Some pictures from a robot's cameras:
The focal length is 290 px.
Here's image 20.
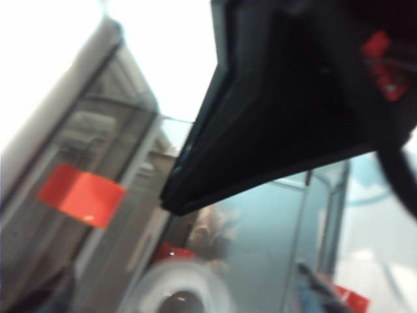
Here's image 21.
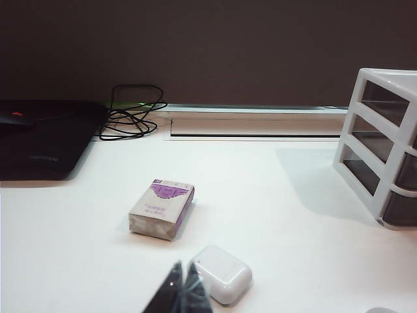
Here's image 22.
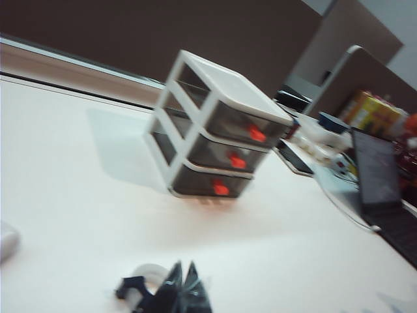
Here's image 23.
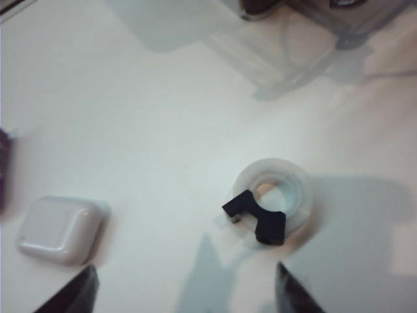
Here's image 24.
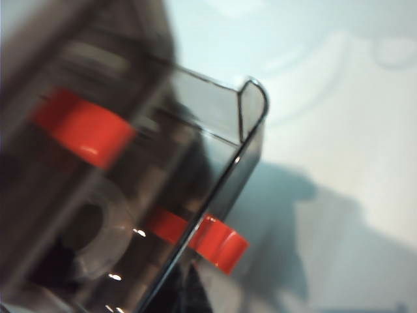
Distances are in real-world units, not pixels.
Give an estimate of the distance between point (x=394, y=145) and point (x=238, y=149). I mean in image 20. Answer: Around 4.7 cm.
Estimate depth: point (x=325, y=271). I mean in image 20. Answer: 18.4 cm.
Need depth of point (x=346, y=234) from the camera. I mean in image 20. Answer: Around 19.3 cm.
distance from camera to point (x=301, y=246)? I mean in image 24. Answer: I'd estimate 19.0 cm.
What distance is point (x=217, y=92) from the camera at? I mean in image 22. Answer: It's about 35.7 cm away.
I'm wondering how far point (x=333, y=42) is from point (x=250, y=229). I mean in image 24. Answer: Around 19.5 cm.
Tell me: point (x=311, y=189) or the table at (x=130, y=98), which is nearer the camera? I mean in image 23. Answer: I'd say point (x=311, y=189).
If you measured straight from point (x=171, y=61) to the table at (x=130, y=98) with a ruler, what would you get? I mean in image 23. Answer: The distance is about 4.9 cm.
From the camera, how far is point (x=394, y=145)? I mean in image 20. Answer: Maybe 8.7 cm.
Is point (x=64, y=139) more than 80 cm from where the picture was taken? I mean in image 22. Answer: No.
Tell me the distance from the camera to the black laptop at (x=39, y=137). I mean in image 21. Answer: The black laptop at (x=39, y=137) sits about 48.2 cm away.
